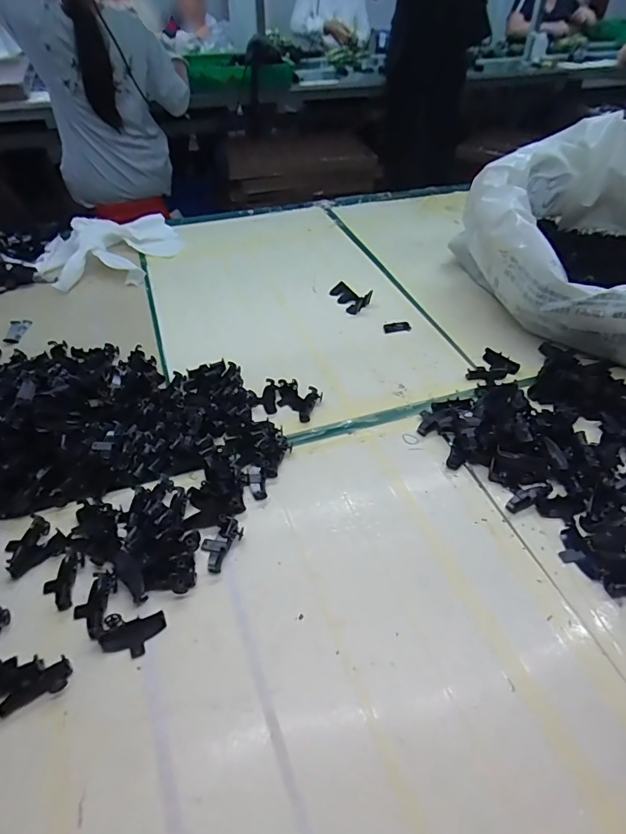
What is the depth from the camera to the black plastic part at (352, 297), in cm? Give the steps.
Edge pixels: (329, 292), (369, 304)
Actual size across the view ≈ 5.4 cm
Apparent size = √((369 − 329)² + (304 − 292)²) = 42 px
Focal length ≈ 470 px
Depth = focal length × actual size / apparent size = 470 × 5.4 / 42 = 60.4 cm
